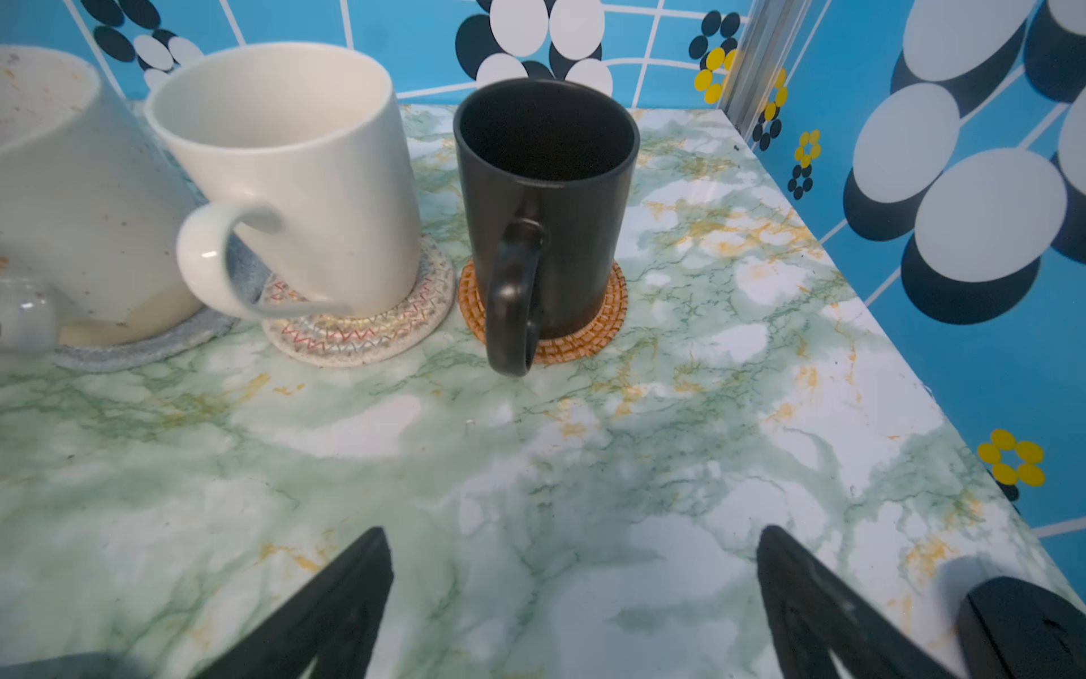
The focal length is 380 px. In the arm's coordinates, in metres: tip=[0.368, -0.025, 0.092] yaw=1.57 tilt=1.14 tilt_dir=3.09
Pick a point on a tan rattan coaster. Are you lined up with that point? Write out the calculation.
Tan rattan coaster: pixel (570, 347)
Where the gripper would land if it went straight down: (543, 591)
Gap right in the picture: about 0.011 m
Gap up in the picture: about 0.112 m
Picture right, in the arm's axes = (cos(yaw), sin(yaw)) = (cos(1.57), sin(1.57)) = (0.001, 1.000)
Picture up, in the arm's axes = (-sin(yaw), cos(yaw)) = (-1.000, 0.001)
Move = gap right * picture right + gap up * picture up = 0.011 * (0.001, 1.000) + 0.112 * (-1.000, 0.001) = (-0.112, 0.011) m
New position = tip + move = (0.368, -0.025) + (-0.112, 0.011) = (0.256, -0.014) m
Distance to move = sqrt((-0.112)^2 + 0.011^2) = 0.113 m
Lined up (within 0.02 m)? 0.113 >= 0.02, so no
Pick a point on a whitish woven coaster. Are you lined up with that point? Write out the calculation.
Whitish woven coaster: pixel (322, 340)
Where the gripper would land if it went straight down: (543, 591)
Gap right in the picture: about -0.125 m
Gap up in the picture: about 0.104 m
Picture right, in the arm's axes = (cos(yaw), sin(yaw)) = (cos(1.57), sin(1.57)) = (0.001, 1.000)
Picture up, in the arm's axes = (-sin(yaw), cos(yaw)) = (-1.000, 0.001)
Move = gap right * picture right + gap up * picture up = -0.125 * (0.001, 1.000) + 0.104 * (-1.000, 0.001) = (-0.104, -0.125) m
New position = tip + move = (0.368, -0.025) + (-0.104, -0.125) = (0.264, -0.150) m
Distance to move = sqrt((-0.104)^2 + (-0.125)^2) = 0.163 m
Lined up (within 0.02 m)? 0.163 >= 0.02, so no
